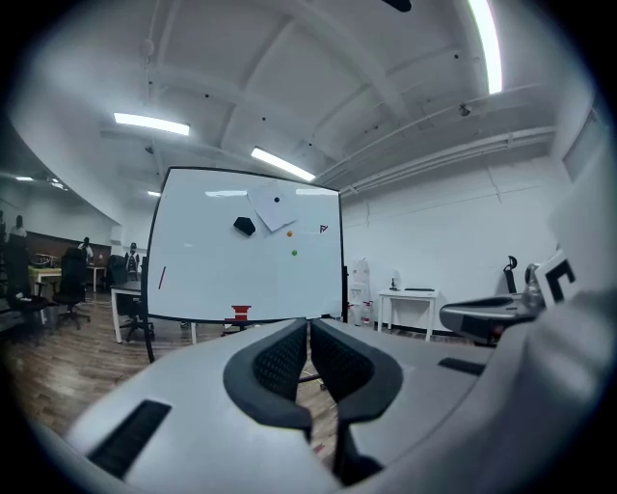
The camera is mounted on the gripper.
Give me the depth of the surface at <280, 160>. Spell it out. two hundred thirty-two centimetres
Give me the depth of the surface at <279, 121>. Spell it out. two hundred thirty-one centimetres
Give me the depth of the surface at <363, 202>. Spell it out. three hundred thirty-seven centimetres
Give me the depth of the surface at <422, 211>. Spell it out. two hundred thirty-two centimetres
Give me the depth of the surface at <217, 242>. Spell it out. seventy-three centimetres
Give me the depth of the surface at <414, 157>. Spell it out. two hundred thirty centimetres
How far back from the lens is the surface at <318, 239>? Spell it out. ninety-six centimetres
